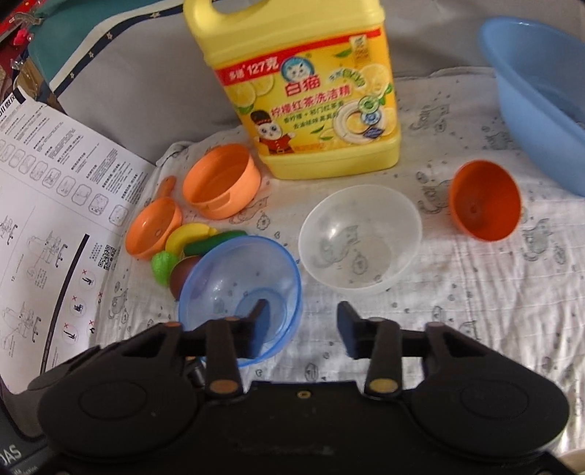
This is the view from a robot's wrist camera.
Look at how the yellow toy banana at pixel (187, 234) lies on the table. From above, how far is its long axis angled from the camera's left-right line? 25 deg.
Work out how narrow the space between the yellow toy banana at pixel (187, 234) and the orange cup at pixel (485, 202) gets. 226 mm.
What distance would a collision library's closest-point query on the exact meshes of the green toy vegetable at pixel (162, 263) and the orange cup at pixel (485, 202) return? 263 mm.
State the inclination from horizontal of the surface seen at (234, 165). 45 deg.
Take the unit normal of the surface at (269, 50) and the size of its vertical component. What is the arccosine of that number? 87 deg.
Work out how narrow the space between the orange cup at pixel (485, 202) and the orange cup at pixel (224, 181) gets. 193 mm.
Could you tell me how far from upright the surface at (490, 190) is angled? 39 deg.
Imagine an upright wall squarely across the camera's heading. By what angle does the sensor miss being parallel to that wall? 54 deg.
